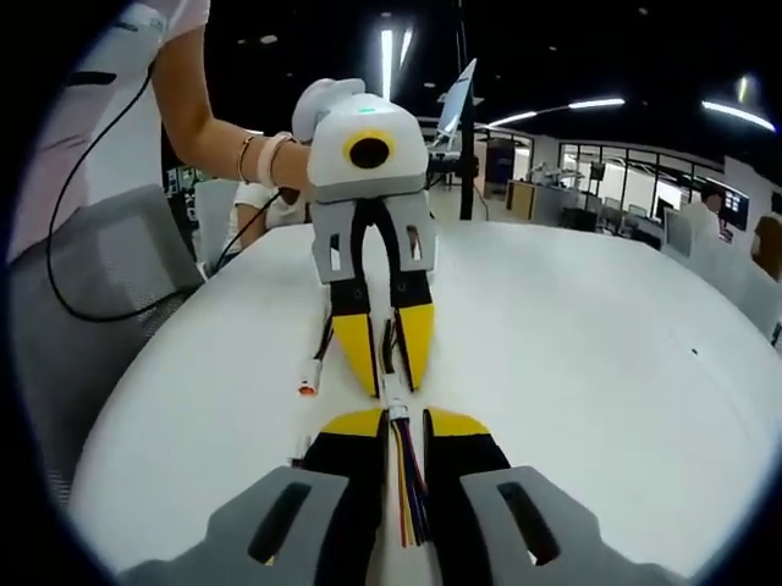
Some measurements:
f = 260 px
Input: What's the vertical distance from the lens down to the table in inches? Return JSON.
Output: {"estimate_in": 4.8}
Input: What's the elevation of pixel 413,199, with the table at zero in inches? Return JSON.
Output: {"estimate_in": 3.9}
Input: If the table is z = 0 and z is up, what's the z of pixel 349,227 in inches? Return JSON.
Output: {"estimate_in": 3.2}
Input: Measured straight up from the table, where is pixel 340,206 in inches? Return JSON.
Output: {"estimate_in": 3.8}
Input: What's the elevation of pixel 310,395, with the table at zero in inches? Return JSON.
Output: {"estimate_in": 0.0}
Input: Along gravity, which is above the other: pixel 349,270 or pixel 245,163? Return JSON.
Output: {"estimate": "pixel 245,163"}
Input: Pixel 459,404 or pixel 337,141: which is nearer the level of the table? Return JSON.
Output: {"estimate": "pixel 459,404"}
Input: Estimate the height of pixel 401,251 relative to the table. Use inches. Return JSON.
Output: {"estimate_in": 2.7}
